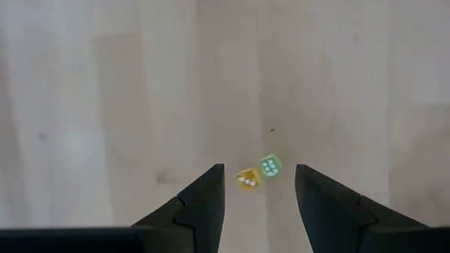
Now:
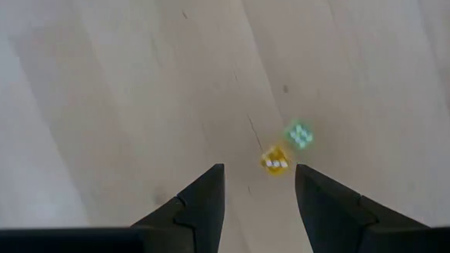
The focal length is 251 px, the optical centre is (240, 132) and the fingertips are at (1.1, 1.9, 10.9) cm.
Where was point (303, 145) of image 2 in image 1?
[270, 174]
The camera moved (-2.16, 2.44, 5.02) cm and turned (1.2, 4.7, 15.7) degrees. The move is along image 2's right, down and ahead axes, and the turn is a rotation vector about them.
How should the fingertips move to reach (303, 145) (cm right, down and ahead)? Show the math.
Match in image 1: (270, 174)
Lens distortion: small
Without the rotation = (270, 174) rotated by (-1.2, -4.7, -15.7) degrees = (260, 172)
Disparity in x = 260 - 303 = -43 px
Pixels from centre = 260 - 240 = 20 px
Depth = (focal length * move right - pixels from centre * move ahead) / disparity = (251 * (-2.16) - 20 * 5.02) / (-43) = (-542.16 - 100.4) / (-43) = -642.56 / (-43) = 14.9 cm
Right of the camera = (x - centre x) * depth / focal length = (303 - 240) * 14.9 / 251 = 3.7 cm
Down from the camera = (y - centre y) * depth / focal length = (145 - 132) * 14.9 / 251 = 0.8 cm
Offset = (right, down, depth) - fingertips = (3.7, 0.8, 14.9) - (1.1, 1.9, 10.9) = (2.6, -1.1, 4.0) cm
Is that point where the fingertips would close? no
